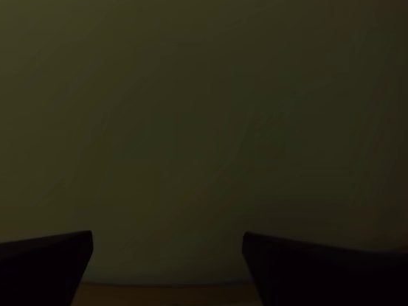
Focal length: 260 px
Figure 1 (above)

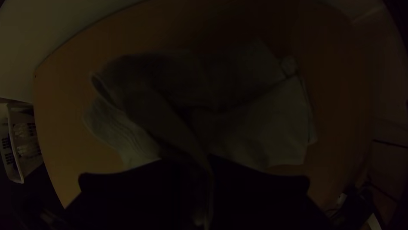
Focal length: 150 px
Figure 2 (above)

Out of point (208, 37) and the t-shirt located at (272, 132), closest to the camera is the t-shirt located at (272, 132).
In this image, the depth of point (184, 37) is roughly 0.251 m.
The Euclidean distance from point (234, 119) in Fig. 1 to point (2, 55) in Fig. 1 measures 0.363 m.
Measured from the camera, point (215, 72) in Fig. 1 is 0.330 m away.
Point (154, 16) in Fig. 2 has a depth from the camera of 0.246 m.
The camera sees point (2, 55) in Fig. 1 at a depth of 0.274 m.
